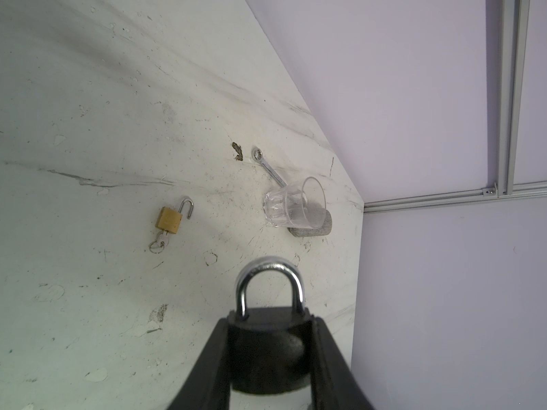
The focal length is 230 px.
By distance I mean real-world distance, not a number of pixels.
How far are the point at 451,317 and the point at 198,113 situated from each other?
0.771 meters

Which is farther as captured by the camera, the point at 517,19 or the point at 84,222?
the point at 517,19

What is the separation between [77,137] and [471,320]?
2.836 feet

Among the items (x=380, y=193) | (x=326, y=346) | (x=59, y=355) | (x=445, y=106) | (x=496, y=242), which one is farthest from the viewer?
(x=380, y=193)

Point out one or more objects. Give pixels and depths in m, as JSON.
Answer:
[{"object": "black padlock", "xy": [266, 354], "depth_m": 0.086}, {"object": "small brass padlock", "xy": [169, 221], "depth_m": 0.275}]

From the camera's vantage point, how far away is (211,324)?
317 mm

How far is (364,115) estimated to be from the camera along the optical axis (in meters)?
0.608

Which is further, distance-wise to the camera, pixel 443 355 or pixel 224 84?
pixel 443 355

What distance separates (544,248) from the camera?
580 millimetres

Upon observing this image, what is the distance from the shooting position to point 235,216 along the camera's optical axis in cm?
37.1

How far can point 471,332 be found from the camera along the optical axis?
590 millimetres

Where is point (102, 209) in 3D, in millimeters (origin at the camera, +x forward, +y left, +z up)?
(233, 174, -4)

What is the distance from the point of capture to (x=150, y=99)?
0.928 ft

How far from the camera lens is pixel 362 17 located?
44.3cm

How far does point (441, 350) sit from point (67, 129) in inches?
33.63

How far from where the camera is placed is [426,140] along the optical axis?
2.040 ft

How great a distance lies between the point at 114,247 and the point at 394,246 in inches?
31.99

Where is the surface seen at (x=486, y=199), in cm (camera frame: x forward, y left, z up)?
(69.3, -63.5, 1.6)
